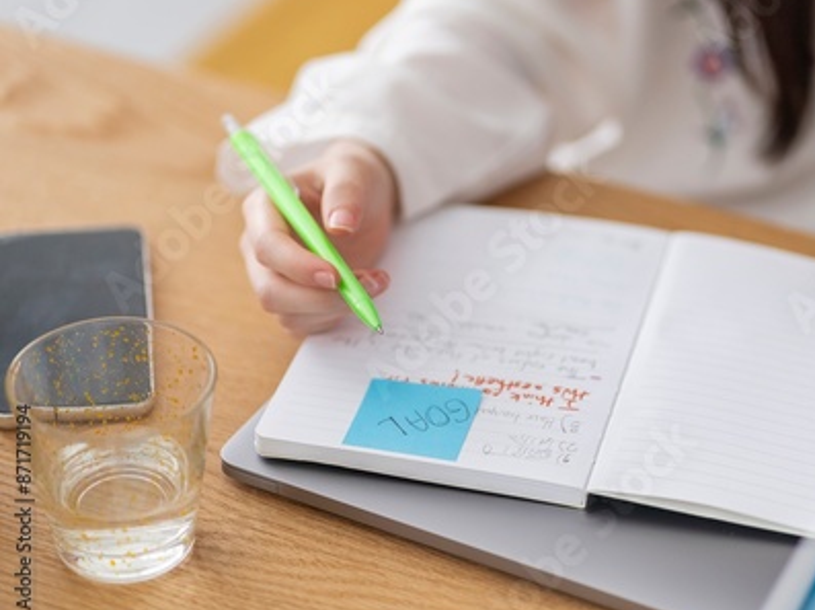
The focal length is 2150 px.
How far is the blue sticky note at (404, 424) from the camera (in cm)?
94.8
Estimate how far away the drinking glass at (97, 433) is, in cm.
90.3
